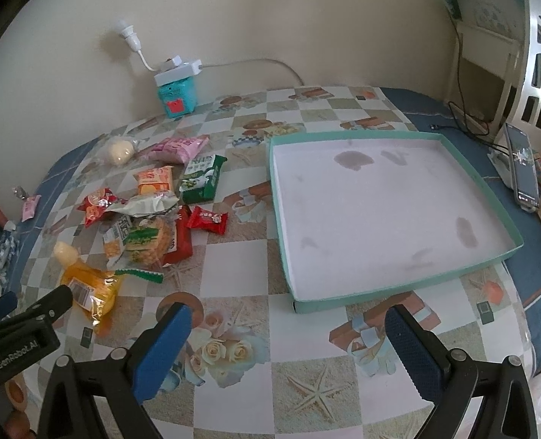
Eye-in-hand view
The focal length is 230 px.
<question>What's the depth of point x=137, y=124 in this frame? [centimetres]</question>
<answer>54.0 cm</answer>
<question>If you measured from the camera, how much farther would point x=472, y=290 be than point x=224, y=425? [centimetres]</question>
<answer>3.8 cm</answer>
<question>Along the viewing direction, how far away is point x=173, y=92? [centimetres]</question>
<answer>45.7 cm</answer>
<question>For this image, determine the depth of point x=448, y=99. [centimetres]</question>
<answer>47.7 cm</answer>
